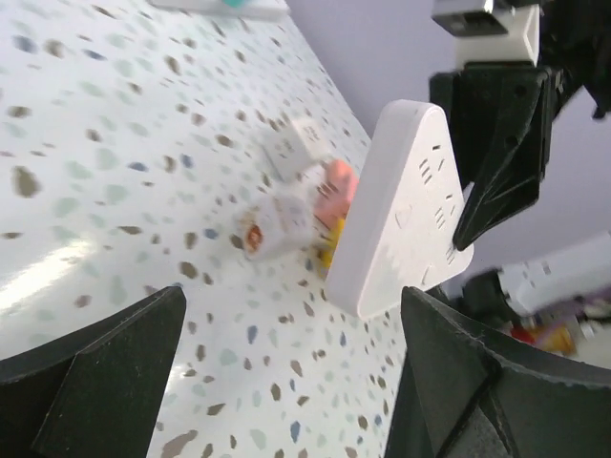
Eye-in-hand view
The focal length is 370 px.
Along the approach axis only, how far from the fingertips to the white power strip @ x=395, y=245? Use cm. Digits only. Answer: 6.2
